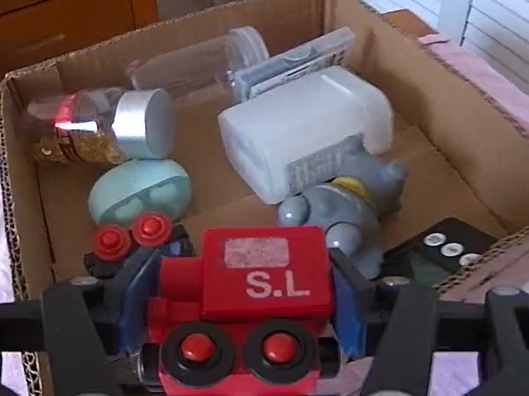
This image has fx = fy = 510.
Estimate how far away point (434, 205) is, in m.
0.28
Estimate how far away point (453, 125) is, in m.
0.28
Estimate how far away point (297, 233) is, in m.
0.14
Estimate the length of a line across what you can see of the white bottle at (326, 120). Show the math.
Real size ≈ 9.7 cm
Edge pixels: (232, 165), (384, 94)
Size in the image = √((384 - 232)² + (165 - 94)²) = 168 px
